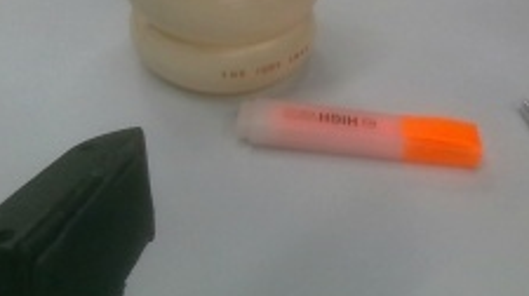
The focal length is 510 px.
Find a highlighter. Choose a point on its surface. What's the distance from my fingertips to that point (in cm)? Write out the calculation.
Where the fingertips would meet: pixel (366, 151), depth ≈ 11.4 cm
Highlighter: pixel (360, 132), depth ≈ 24.8 cm
Forward = object depth − fingertip depth = 24.8 − 11.4 = 13.4 cm
Right of the fingertips ≈ 0.9 cm
Down from the fingertips ≈ 0.0 cm
Distance = √(forward² + right² + down²) = √(13.4² + 0.9² + 0.0²) = 13.4 cm
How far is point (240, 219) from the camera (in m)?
0.220
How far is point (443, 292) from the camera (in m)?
0.205
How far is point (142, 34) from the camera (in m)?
0.259
